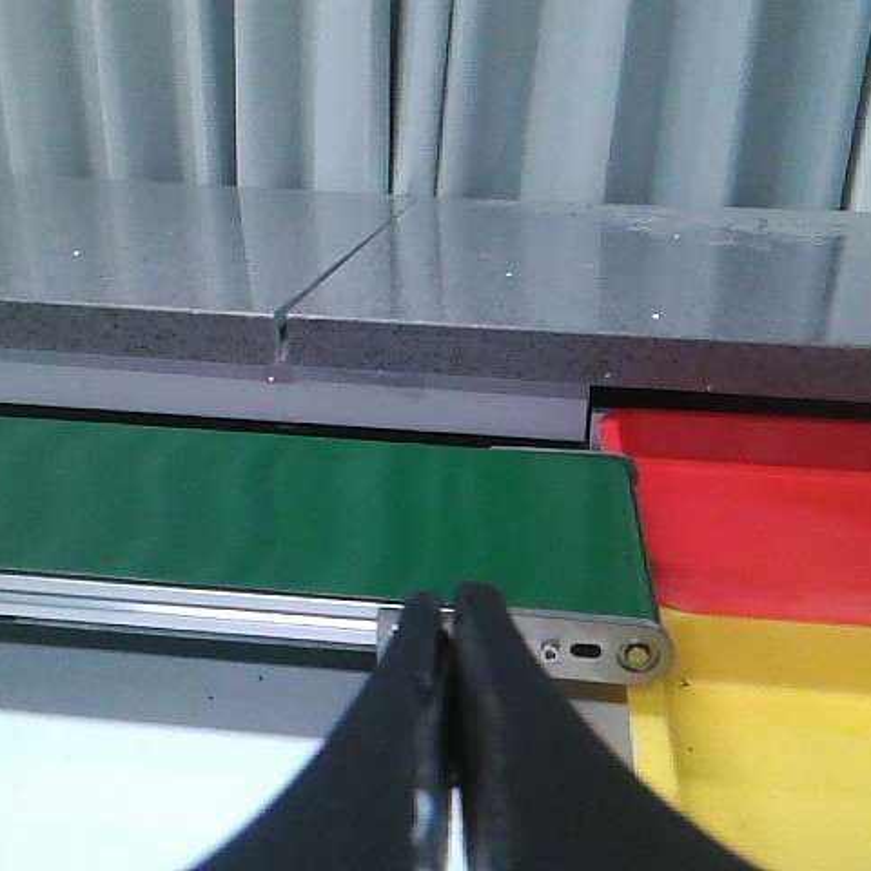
- Up or down from the gripper's aim in the wrist cam: how far to the yellow tray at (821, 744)?
A: 189 millimeters up
B: 189 millimeters down
- B
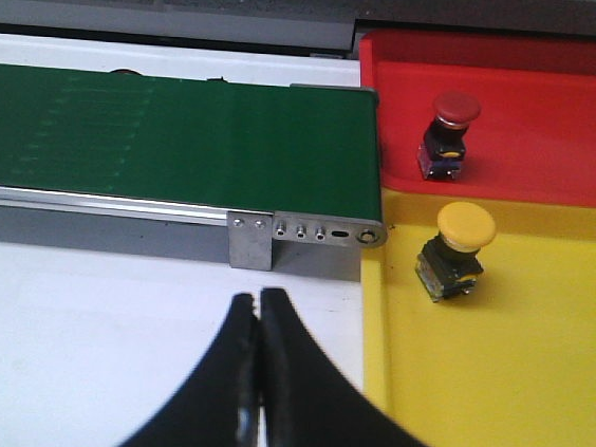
- Up or down from the gripper's aim in the wrist cam: how far to the yellow tray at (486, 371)?
A: 171 millimeters up
B: 171 millimeters down
- B
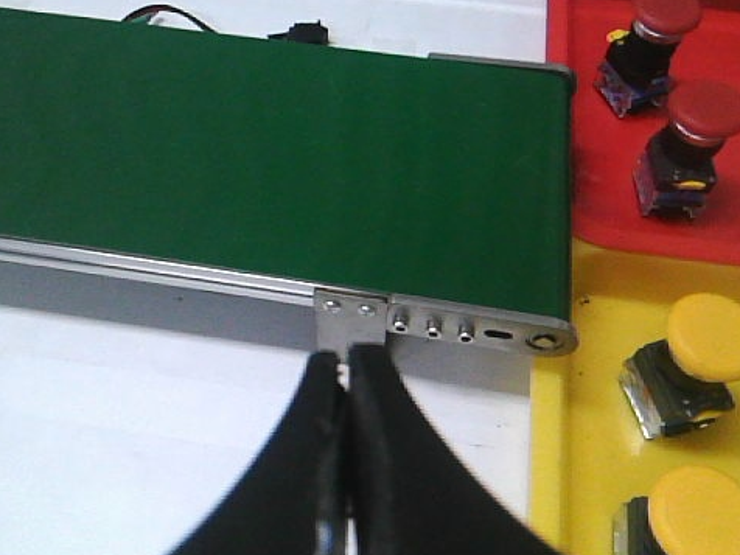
- Up or down from the gripper's aim in the wrist cam: how far to the yellow button at (706, 524)?
A: 126 millimeters up
B: 126 millimeters down
- B
